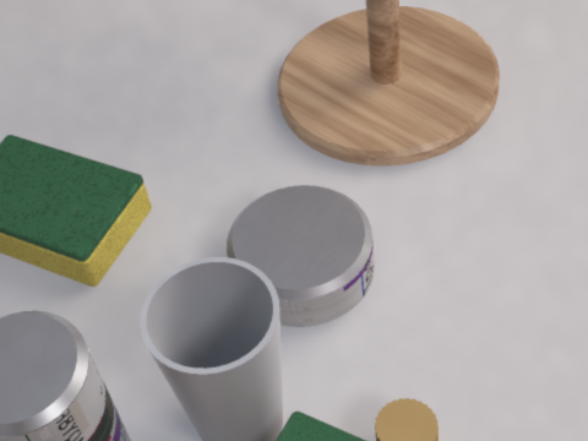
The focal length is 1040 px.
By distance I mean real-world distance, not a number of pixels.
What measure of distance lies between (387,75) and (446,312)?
18.1 cm

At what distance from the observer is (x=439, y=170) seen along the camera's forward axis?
0.671m

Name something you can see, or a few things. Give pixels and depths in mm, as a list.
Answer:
- cap [409, 431]: 521 mm
- sponge [50, 208]: 642 mm
- cup [216, 333]: 548 mm

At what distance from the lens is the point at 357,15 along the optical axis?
0.757 meters

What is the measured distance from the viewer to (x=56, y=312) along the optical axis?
0.630m

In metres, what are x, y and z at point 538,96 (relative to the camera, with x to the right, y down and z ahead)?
(0.162, -0.083, 0.705)

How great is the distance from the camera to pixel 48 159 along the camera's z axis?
2.197ft

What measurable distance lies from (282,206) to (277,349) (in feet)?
0.458

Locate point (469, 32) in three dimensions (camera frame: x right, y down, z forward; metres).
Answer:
(0.121, -0.130, 0.731)

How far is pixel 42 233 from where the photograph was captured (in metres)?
0.629

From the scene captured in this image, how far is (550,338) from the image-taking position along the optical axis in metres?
0.584

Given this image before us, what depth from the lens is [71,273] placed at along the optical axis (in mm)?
637

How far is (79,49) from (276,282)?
1.001 ft

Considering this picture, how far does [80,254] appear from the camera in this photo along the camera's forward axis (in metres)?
0.615
